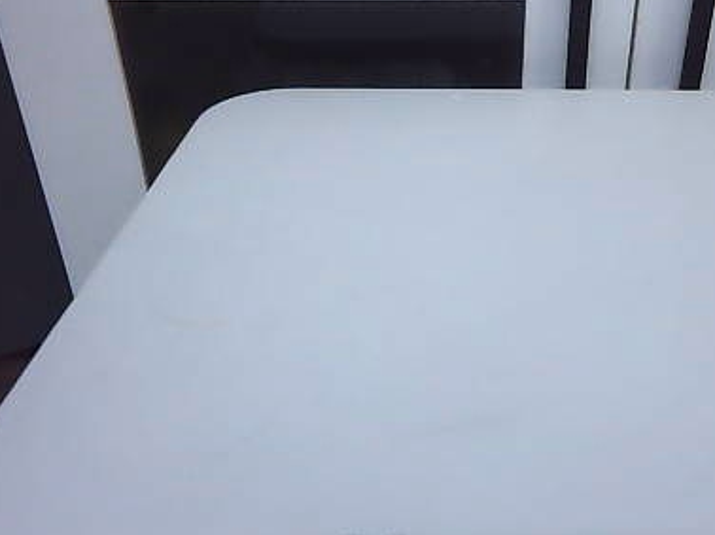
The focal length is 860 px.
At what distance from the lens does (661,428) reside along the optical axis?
0.276 meters

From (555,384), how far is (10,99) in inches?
17.96

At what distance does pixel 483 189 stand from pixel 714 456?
0.613 feet

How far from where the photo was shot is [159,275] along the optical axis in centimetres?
37.0

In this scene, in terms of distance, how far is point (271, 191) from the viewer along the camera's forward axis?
0.426 meters

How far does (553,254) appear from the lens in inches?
14.33

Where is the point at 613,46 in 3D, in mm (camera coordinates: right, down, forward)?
(165, -143, 536)

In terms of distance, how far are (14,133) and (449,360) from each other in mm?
427

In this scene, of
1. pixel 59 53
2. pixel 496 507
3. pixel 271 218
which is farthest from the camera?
pixel 59 53

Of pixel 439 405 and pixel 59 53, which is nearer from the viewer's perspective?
pixel 439 405

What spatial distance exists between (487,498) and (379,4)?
0.365 metres

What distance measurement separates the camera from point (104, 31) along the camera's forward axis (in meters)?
0.562

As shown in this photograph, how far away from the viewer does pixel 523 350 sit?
0.312 meters

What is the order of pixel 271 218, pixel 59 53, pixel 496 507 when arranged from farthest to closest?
1. pixel 59 53
2. pixel 271 218
3. pixel 496 507

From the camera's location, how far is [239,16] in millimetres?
549

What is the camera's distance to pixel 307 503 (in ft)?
0.860

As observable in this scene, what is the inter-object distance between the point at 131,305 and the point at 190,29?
264mm

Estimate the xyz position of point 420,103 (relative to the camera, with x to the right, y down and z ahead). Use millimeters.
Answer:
(38, -99, 509)

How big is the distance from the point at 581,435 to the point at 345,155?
0.227 meters

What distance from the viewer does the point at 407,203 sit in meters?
0.408

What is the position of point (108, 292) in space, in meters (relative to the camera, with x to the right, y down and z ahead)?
(-0.099, 0.010, 0.362)

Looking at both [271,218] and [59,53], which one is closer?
[271,218]
